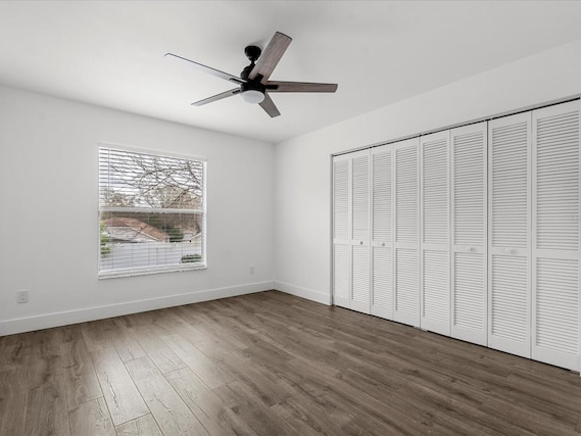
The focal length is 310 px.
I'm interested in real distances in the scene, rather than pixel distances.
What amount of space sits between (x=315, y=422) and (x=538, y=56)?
10.9 ft

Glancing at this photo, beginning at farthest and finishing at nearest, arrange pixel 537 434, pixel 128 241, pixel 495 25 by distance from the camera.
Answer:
pixel 128 241
pixel 495 25
pixel 537 434

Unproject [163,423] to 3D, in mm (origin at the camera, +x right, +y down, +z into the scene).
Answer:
(-756, 1221, 1800)

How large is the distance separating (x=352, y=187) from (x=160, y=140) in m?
2.74

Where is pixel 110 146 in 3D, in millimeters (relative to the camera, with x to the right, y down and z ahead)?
(-2278, -905, 3805)

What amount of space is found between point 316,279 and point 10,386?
11.4 feet

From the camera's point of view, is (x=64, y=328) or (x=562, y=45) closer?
(x=562, y=45)

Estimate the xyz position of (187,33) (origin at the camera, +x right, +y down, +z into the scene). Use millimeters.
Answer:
(-782, -1398, 2290)

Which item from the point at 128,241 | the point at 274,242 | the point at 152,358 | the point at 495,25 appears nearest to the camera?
the point at 495,25

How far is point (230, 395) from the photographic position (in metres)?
2.10

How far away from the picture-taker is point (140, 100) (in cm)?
352

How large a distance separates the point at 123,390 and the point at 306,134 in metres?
4.00

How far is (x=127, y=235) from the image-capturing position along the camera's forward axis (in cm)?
395

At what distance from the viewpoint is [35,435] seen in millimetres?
1675

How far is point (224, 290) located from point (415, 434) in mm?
3510

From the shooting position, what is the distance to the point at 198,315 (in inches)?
154

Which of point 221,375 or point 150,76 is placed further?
point 150,76

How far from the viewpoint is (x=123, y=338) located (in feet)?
10.1

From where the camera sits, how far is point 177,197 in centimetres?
439

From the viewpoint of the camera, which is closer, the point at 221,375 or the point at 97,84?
the point at 221,375

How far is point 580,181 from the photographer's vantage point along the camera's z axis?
8.11ft

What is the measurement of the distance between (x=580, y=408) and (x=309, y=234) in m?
3.32

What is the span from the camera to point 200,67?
217cm
